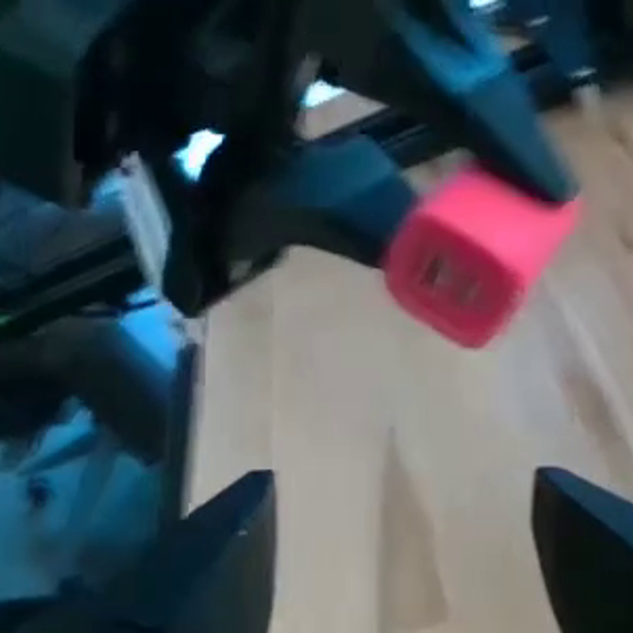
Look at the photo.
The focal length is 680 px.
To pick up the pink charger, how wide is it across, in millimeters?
31 mm
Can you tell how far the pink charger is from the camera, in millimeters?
152 mm
